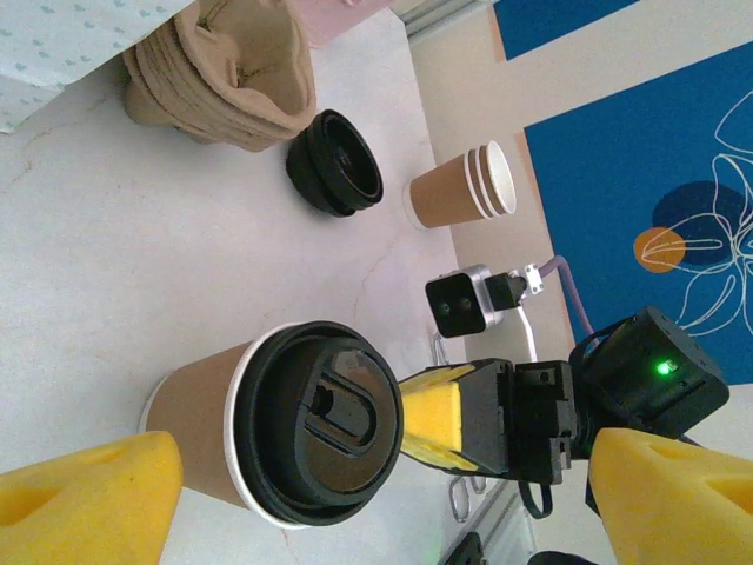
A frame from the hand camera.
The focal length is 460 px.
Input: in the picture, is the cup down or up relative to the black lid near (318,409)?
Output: Up.
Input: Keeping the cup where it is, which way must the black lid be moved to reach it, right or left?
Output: Right.
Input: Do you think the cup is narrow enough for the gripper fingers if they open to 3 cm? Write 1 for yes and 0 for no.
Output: 0
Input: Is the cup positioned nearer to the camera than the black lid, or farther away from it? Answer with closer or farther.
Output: Farther.
